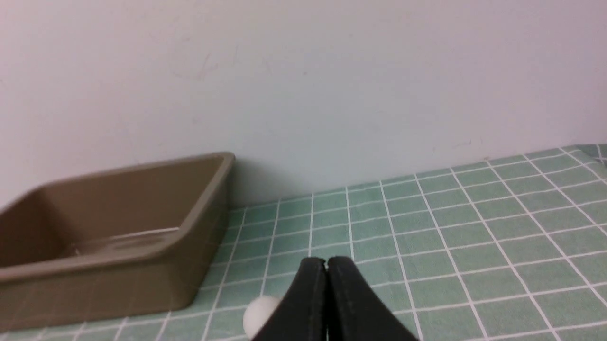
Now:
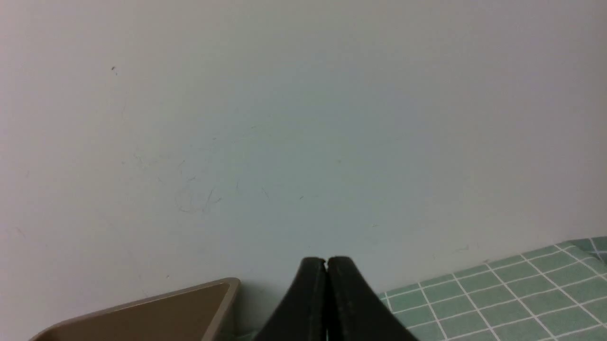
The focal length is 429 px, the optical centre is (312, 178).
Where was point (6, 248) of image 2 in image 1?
out of view
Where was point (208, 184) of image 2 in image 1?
[204, 50]
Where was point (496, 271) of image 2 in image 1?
[495, 168]
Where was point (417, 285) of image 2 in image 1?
[413, 176]
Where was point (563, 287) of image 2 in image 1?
[562, 188]
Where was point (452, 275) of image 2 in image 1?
[450, 170]
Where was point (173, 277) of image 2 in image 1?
[166, 146]
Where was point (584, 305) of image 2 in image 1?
[581, 206]
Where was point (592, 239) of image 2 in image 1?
[598, 146]
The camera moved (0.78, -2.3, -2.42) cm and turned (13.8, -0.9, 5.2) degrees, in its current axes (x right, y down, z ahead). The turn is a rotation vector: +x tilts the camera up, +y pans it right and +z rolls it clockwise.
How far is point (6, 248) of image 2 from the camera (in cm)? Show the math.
Same point in image 1: out of view, so can't triangulate
Depth ~ 60.1 cm
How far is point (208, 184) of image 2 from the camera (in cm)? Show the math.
Same point in image 1: (204, 50)
Lens distortion: small
With the camera's turn undone = (204, 50) rotated by (-13.8, 0.9, -5.2) degrees = (209, 166)
Disparity in y = 166 - 184 = -18 px
Pixels from centre = 166 - 178 = -12 px
Depth = (focal length * move down - pixels from centre * move ahead) / disparity = (429 * (-2.3) - (-12) * (-2.42)) / (-18) = (-986.7 - 29.04) / (-18) = -1015.74 / (-18) = 56.4 cm
